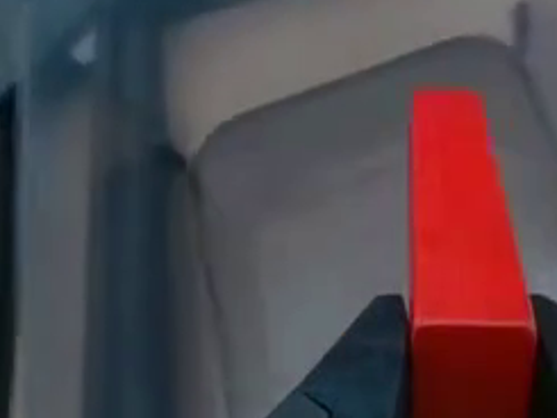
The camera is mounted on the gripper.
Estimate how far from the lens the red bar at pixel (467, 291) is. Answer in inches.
3.5 in
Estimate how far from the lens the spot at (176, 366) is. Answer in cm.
22.9 cm
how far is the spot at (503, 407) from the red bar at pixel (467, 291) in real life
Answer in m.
0.014 m
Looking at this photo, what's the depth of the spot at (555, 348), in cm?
8.0 cm
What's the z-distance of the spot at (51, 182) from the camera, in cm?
25.9 cm
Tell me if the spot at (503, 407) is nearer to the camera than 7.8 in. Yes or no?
yes
